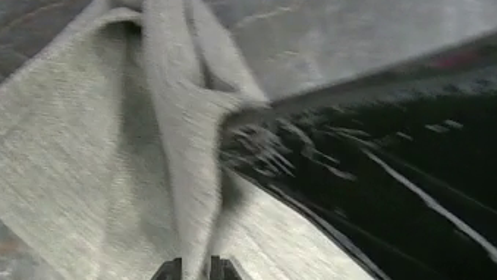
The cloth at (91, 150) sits 5.1 cm from the gripper's fingertips.
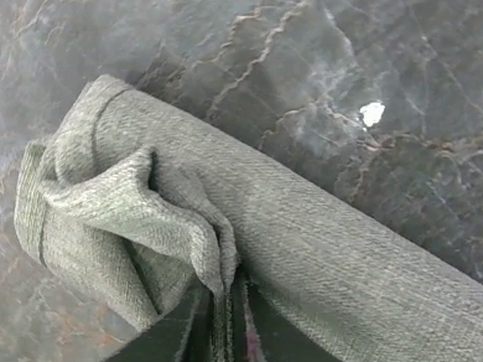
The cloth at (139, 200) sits 4.2 cm from the gripper's fingertips.
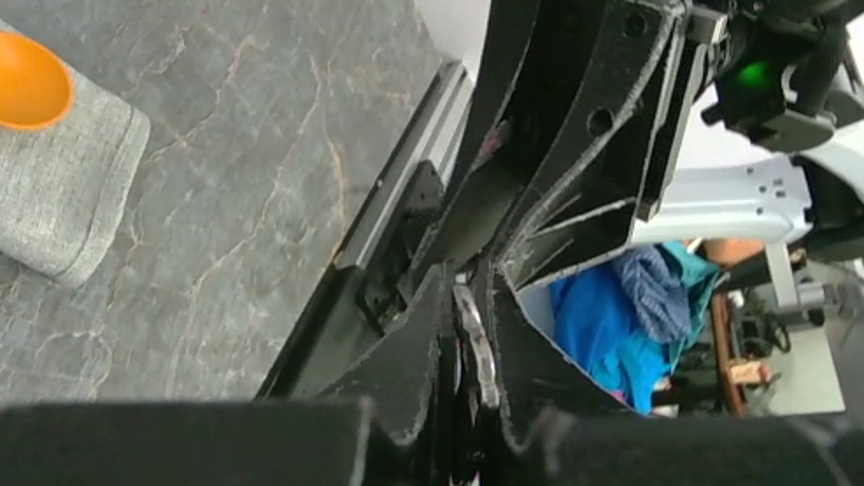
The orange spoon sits 24.1 cm from the gripper's fingertips.
